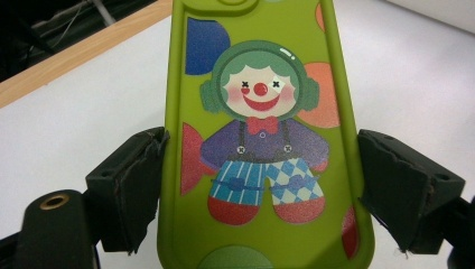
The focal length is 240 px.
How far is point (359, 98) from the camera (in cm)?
21.9
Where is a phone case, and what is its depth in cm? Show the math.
Position in the image: (262, 210)
Opposite edges: (170, 134), (355, 134)
Size in the image = 355 - 170 = 185 px
Physical size ≈ 6.7 cm
Depth = focal length · physical size / size in the image = 240 · 6.7 / 185 = 8.7 cm
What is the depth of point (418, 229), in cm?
6.2
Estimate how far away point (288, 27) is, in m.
0.10
